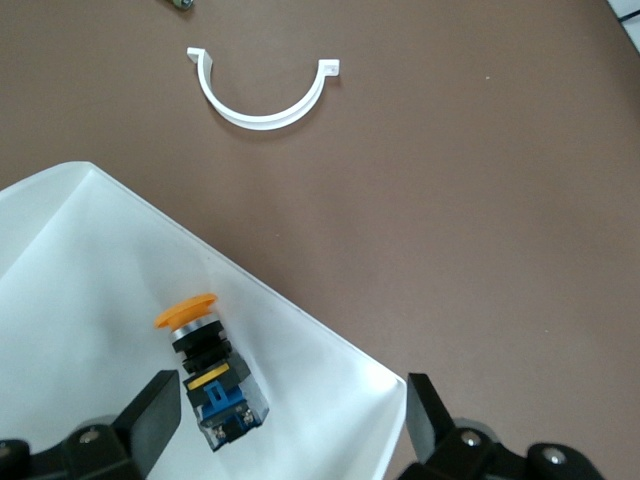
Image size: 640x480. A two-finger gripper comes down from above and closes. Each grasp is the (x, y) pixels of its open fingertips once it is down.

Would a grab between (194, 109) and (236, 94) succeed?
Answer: Yes

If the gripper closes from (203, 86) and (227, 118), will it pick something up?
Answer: No

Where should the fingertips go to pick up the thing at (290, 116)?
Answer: [[253, 134], [257, 112]]

